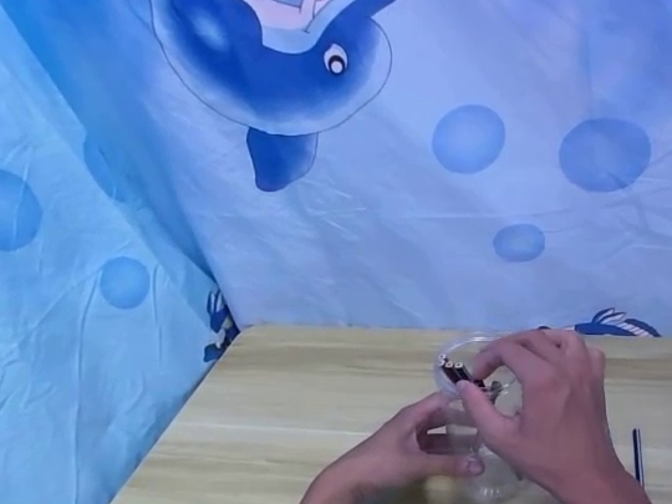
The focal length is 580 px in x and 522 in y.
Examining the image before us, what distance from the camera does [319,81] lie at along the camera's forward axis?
585mm

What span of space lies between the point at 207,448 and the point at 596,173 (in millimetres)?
522

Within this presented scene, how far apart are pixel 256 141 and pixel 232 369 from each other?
0.32 meters

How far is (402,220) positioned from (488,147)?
0.14m

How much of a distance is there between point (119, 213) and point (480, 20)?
0.42m

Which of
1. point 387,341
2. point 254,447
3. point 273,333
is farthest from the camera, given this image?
point 273,333

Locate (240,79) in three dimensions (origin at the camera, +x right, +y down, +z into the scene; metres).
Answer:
(-0.083, -0.180, 0.617)

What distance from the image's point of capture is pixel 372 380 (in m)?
0.69

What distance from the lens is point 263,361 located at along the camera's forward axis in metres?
0.77

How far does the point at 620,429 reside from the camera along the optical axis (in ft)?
1.70

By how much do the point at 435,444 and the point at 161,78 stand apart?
0.47m

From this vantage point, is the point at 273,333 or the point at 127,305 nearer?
the point at 127,305

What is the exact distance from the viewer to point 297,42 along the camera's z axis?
22.39 inches

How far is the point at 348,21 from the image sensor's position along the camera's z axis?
1.777 ft

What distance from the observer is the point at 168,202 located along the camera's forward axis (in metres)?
0.81

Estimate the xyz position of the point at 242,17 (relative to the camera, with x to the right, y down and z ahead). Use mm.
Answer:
(-74, -226, 576)

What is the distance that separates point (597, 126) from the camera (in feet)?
1.71

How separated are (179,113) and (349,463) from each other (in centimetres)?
42.7

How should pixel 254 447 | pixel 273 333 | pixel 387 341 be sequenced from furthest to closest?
1. pixel 273 333
2. pixel 387 341
3. pixel 254 447

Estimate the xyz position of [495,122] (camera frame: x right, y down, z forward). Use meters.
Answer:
(0.152, -0.141, 0.556)

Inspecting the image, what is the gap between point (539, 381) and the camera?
1.138 feet
